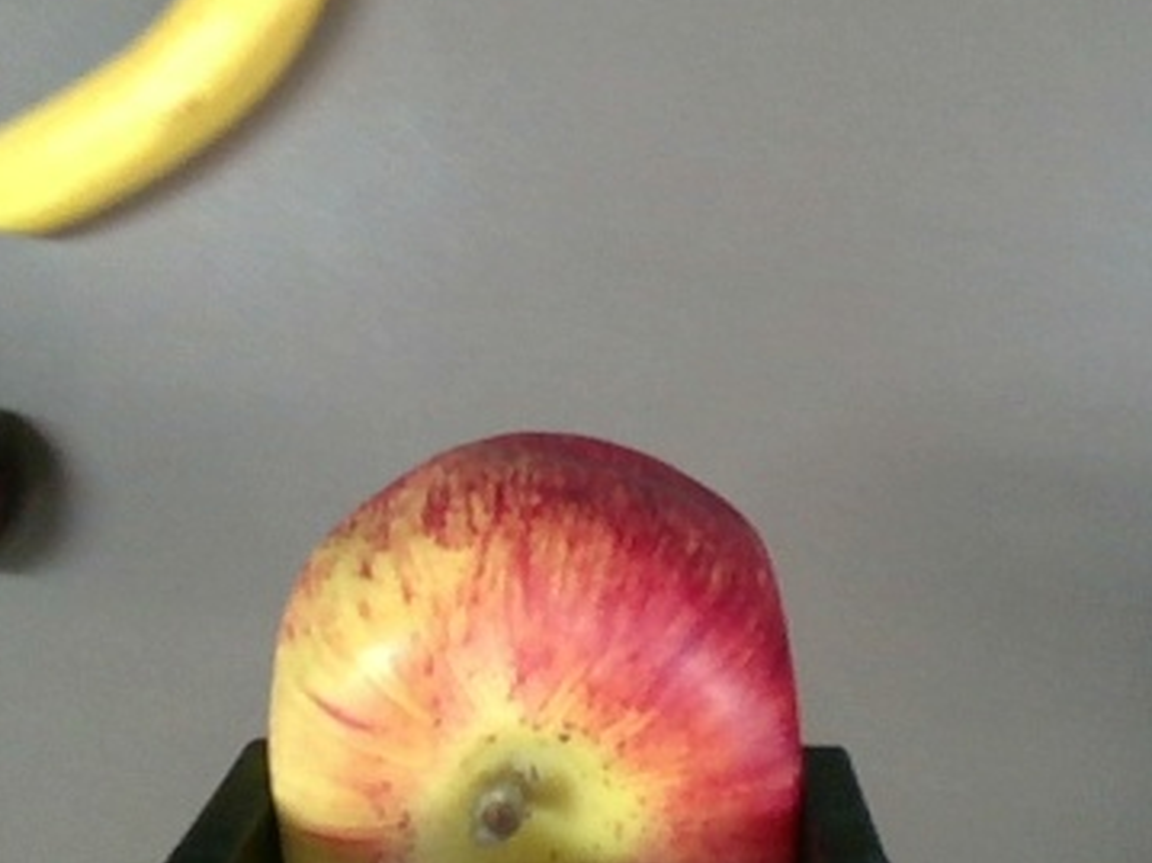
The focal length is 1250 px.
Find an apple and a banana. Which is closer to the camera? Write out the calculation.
Apple: at (537, 694), depth: about 13.1 cm
Banana: at (139, 117), depth: about 41.8 cm
Compare the depths: 13.1 < 41.8
Closer to the camera: apple
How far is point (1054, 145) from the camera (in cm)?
42.7
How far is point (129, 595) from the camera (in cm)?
46.7
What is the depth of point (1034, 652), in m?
0.438
